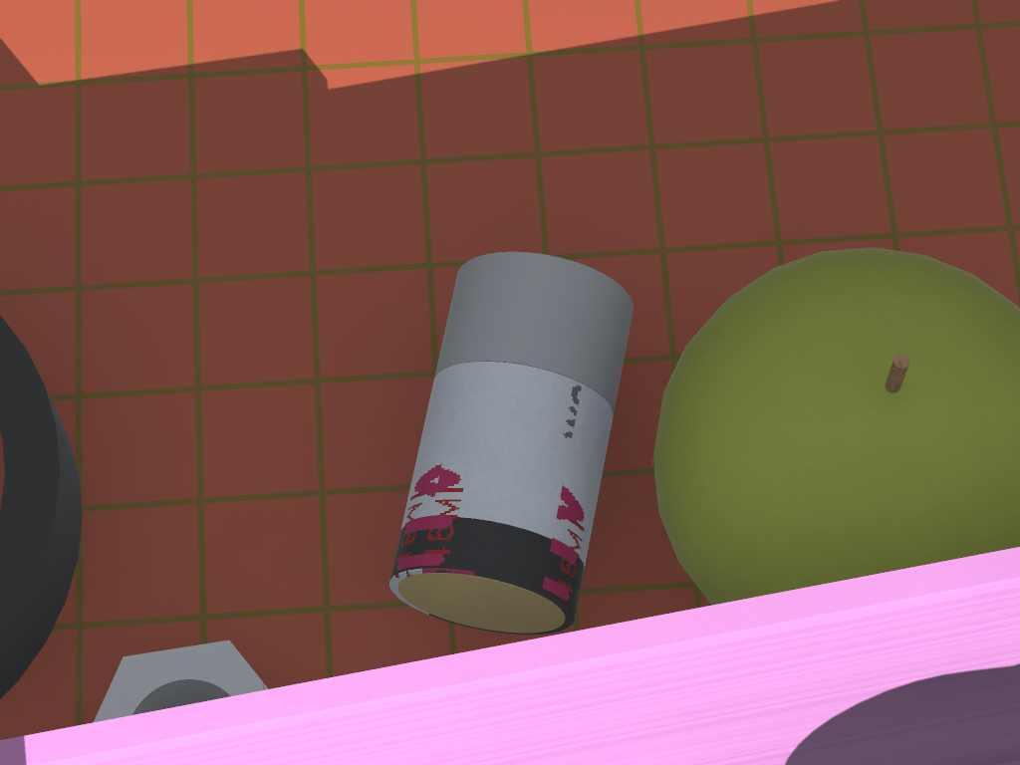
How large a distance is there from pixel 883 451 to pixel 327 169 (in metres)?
0.14

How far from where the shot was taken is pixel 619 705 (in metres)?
0.35

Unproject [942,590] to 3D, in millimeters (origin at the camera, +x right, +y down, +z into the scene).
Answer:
(57, 27, 328)

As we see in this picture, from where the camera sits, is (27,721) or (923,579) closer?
(923,579)

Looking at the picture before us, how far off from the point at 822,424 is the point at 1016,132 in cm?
12.0

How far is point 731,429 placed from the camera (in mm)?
403

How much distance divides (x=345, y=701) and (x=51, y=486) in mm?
130

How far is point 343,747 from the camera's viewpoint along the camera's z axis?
13.45 inches

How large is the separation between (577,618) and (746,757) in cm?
6.4

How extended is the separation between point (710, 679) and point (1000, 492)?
0.244ft

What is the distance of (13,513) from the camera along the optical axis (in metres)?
0.43

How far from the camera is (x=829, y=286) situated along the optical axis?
409 millimetres

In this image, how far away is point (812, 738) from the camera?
39.2 cm

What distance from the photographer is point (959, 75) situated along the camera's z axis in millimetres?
494

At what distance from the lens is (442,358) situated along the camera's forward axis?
1.465 feet

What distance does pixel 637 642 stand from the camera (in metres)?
0.33

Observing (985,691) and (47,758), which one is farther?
(985,691)

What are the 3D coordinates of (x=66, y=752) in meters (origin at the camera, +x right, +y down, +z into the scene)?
(-0.057, 0.048, 0.320)

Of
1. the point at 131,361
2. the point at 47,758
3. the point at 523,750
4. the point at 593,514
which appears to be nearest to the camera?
the point at 47,758

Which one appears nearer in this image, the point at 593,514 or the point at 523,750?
the point at 523,750

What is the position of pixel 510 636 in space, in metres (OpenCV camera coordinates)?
(0.000, 0.046, 0.451)

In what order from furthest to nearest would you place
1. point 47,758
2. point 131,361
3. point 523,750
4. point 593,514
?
point 131,361
point 593,514
point 523,750
point 47,758

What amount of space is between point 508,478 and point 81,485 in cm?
8.7
